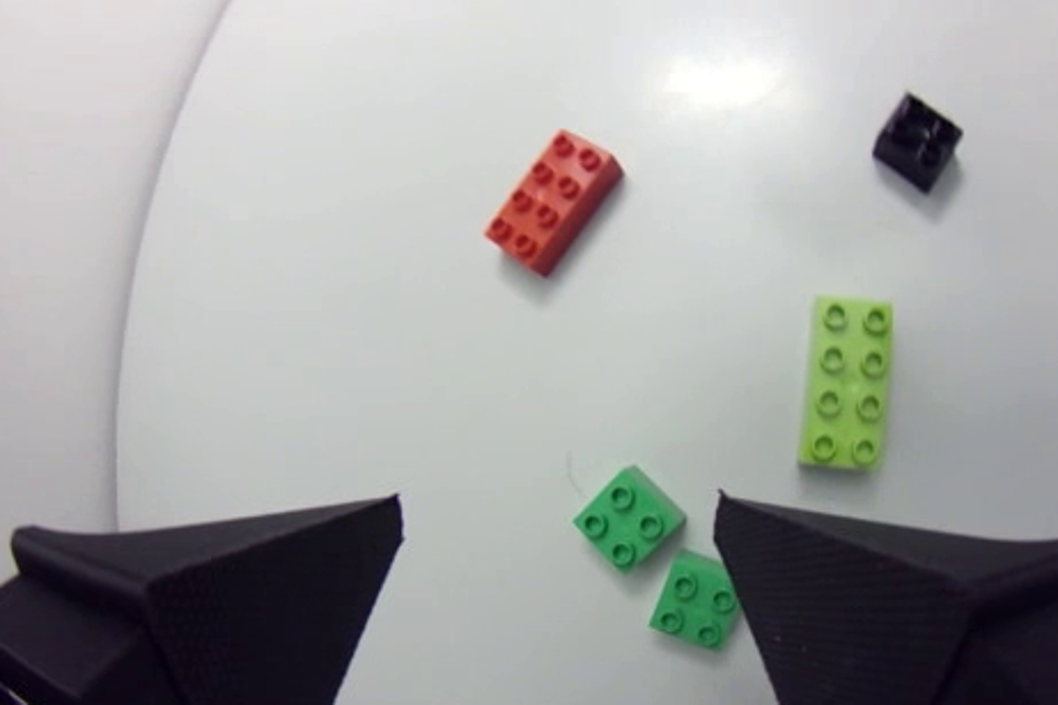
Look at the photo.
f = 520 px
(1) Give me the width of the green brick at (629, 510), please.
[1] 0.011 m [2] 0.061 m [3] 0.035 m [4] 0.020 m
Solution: [3]
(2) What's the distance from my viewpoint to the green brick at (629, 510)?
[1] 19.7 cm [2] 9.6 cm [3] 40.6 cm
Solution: [1]
